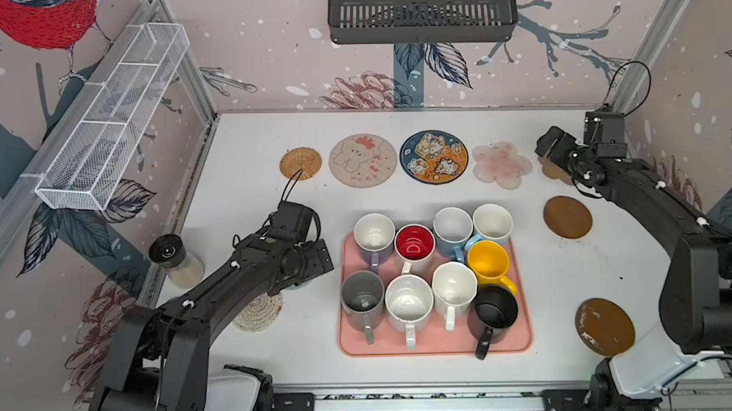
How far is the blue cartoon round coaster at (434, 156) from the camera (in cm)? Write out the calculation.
Endpoints: (400, 156), (469, 156)
Real size ≈ 18.2 cm
Size in the image = 469 - 400 = 69 px
Focal length ≈ 430 px
Distance from the camera = focal length * real size / size in the image = 430 * 18.2 / 69 = 113.4 cm
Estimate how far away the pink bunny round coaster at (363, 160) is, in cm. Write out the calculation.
Endpoints: (329, 160), (397, 160)
Real size ≈ 17.7 cm
Size in the image = 397 - 329 = 68 px
Distance from the camera = focal length * real size / size in the image = 430 * 17.7 / 68 = 111.9 cm
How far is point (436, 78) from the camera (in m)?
1.20
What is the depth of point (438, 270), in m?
0.81
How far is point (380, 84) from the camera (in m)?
1.22
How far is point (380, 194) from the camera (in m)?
1.07
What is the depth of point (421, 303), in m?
0.86
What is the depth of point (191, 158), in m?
1.20
